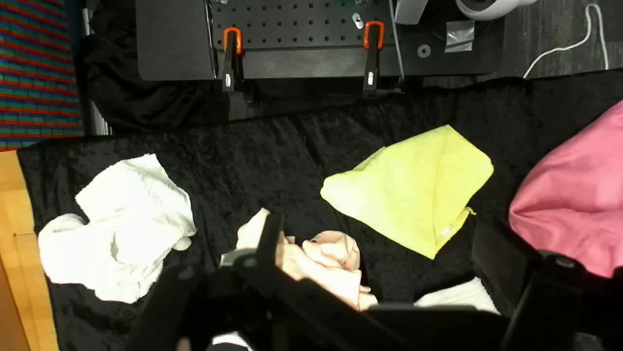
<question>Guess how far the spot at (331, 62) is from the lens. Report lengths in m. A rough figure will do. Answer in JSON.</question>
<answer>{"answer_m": 0.57}</answer>
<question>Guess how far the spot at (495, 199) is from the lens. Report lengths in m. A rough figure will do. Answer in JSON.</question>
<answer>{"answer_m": 0.48}</answer>
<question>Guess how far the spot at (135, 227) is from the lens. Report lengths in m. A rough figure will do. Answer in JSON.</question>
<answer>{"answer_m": 0.51}</answer>
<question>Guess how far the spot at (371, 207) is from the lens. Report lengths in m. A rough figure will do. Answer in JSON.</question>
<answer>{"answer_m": 0.46}</answer>
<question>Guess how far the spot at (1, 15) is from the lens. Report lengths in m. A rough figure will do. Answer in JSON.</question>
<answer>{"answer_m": 1.14}</answer>
